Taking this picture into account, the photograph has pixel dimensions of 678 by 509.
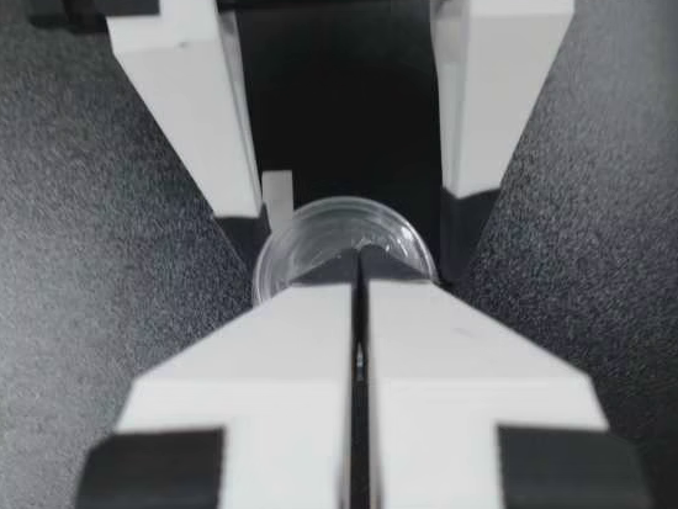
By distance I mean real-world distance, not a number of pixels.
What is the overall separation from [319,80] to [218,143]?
82mm

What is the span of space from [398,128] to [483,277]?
0.169 feet

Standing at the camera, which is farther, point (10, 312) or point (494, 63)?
point (10, 312)

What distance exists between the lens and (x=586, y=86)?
233 millimetres

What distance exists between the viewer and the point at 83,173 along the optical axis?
0.762ft

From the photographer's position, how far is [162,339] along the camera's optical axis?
0.714 feet

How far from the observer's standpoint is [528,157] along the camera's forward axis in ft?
0.747

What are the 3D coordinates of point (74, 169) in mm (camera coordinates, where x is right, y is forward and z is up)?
(-78, 233, 25)

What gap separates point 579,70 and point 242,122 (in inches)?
4.74

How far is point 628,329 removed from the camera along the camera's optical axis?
21.3 cm

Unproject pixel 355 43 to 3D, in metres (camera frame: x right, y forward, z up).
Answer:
(0.005, 0.240, 0.065)

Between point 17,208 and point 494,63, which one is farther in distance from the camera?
point 17,208

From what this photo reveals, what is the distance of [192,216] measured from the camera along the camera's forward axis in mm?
227

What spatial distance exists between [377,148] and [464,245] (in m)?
0.058

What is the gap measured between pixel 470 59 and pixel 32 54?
153mm

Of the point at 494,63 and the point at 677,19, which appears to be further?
the point at 677,19

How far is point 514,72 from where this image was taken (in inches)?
6.02

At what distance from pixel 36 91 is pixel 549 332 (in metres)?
0.168

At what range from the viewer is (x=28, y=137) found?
23.6 cm

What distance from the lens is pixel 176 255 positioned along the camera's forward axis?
224 mm

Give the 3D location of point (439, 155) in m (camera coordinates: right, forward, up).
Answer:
(0.029, 0.230, 0.029)
